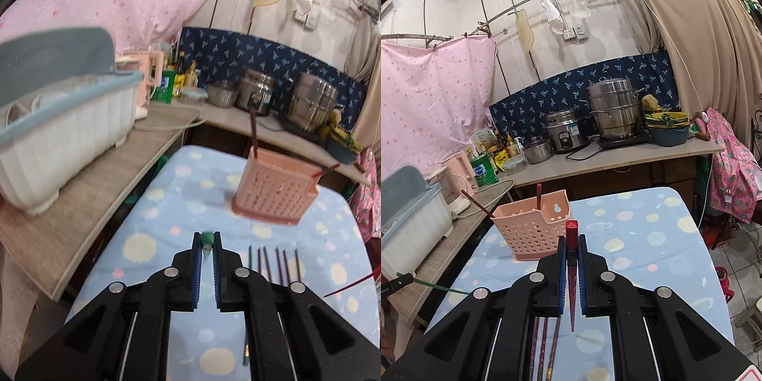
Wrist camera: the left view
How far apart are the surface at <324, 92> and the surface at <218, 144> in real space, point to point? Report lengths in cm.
67.1

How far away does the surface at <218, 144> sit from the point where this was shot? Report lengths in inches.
36.5

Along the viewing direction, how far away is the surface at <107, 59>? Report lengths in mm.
368

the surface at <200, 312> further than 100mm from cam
Yes.

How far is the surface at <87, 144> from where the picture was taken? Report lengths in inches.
11.7

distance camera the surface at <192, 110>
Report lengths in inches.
29.2

